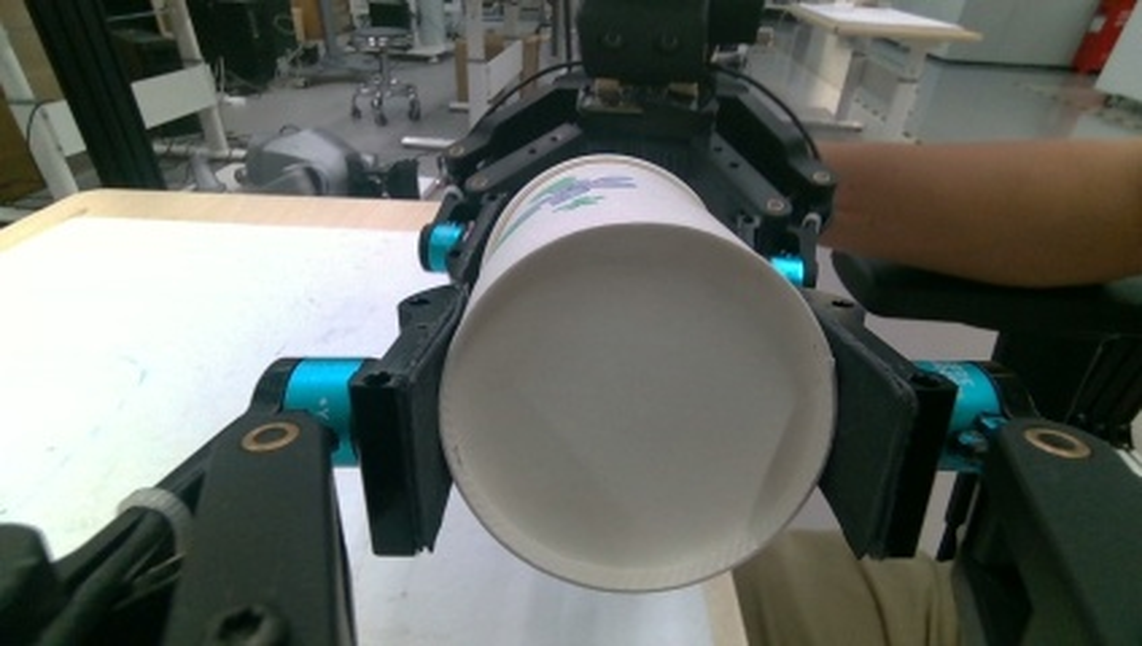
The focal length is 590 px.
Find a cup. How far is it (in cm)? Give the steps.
Position in the image: (639, 397)
Edges: (490, 532), (753, 250)
Span in pixels = sqrt((753 - 490)^2 + (532 - 250)^2) = 386 px
Actual span: about 5.4 cm
Depth = focal length * actual span / span in pixels = 590 * 5.4 / 386 = 8.3 cm
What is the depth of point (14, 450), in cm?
28.4
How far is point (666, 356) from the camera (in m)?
0.079
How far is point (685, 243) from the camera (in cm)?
7.4
